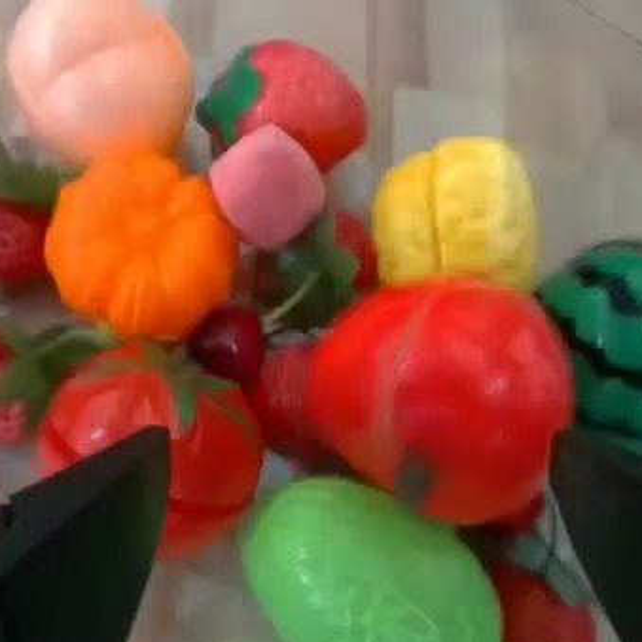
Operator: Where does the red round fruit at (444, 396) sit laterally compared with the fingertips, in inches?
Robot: 0.7 in right, roughly.
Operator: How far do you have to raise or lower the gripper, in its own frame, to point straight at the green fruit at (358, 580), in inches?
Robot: The gripper should go 1.5 in down.
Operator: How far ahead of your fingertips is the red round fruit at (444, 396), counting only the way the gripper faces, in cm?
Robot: Estimated 1.8 cm.
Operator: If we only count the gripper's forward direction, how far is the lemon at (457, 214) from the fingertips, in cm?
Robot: The lemon at (457, 214) is 6.9 cm ahead.
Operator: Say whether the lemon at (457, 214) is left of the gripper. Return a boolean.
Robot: false
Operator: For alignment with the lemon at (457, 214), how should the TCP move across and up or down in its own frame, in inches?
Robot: It's 1.2 in right and 1.3 in up in the gripper's frame.
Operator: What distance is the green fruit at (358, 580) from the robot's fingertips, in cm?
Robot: Distance is 3.9 cm.
